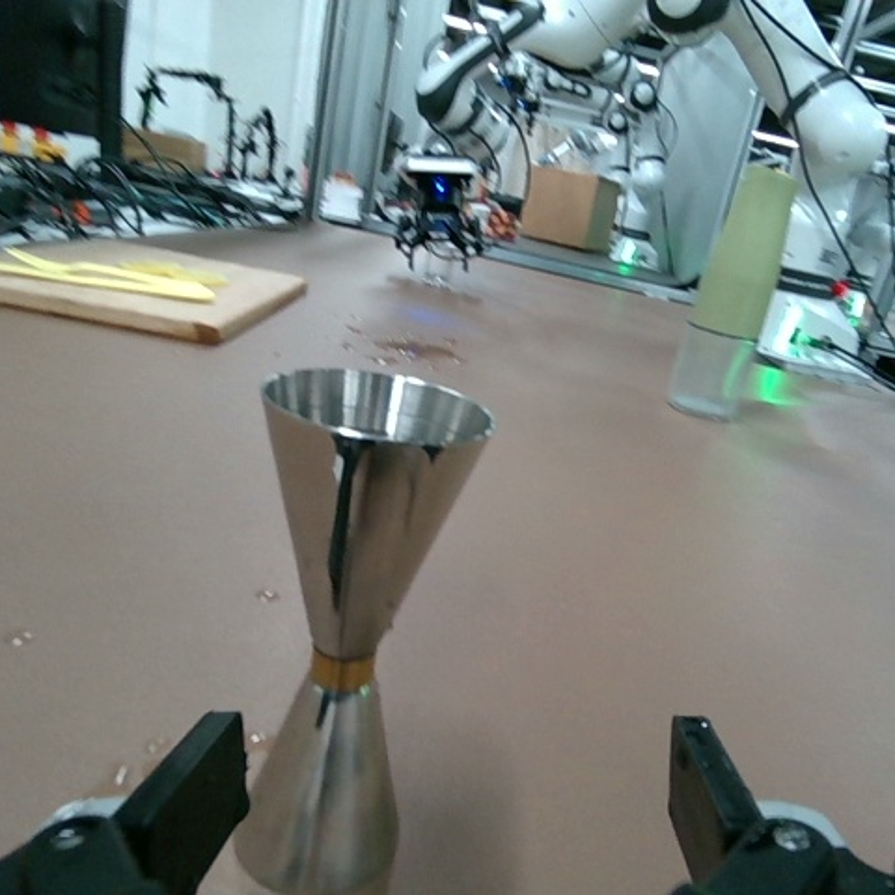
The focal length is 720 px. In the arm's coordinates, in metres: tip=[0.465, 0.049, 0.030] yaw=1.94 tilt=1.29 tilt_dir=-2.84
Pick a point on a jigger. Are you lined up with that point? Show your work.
Jigger: pixel (345, 625)
Going straight down, the gripper lands at: (431, 871)
Offset right in the picture ≈ -0.029 m
Offset up in the picture ≈ -0.001 m
Picture right, in the arm's axes = (cos(yaw), sin(yaw)) = (cos(1.94), sin(1.94)) = (-0.361, 0.933)
Picture up, in the arm's axes = (-sin(yaw), cos(yaw)) = (-0.933, -0.361)
Move = offset right · picture right + offset up · picture up = -0.029 · (-0.361, 0.933) + (-0.001) · (-0.933, -0.361) = (0.011, -0.027) m
Goal = tip + move = (0.465, 0.049) + (0.011, -0.027) = (0.476, 0.022) m
Length of the move = √(0.011² + (-0.027)²) = 0.029 m
Lined up (within 0.02 m)? 0.029 ≥ 0.02, so no
